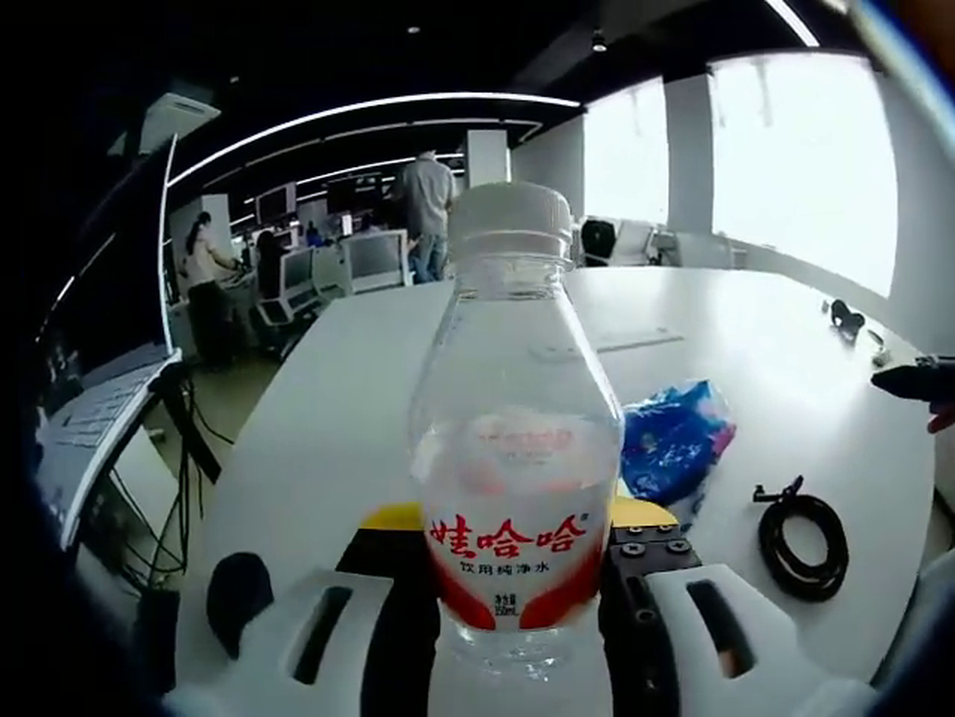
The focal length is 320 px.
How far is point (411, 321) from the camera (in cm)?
62.4
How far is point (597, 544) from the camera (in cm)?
6.9
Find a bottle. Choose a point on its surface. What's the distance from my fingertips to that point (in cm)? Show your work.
Where the fingertips would meet: pixel (501, 489), depth ≈ 12.4 cm
Bottle: pixel (515, 424), depth ≈ 6.4 cm
Ahead = object depth - fingertip depth = 6.4 - 12.4 = -6.0 cm
Right of the fingertips ≈ 0.4 cm
Down from the fingertips ≈ -3.9 cm
Total distance = sqrt(ahead^2 + right^2 + down^2) = sqrt((-6.0)^2 + 0.4^2 + (-3.9)^2) = 7.2 cm
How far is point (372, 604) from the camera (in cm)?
4.8
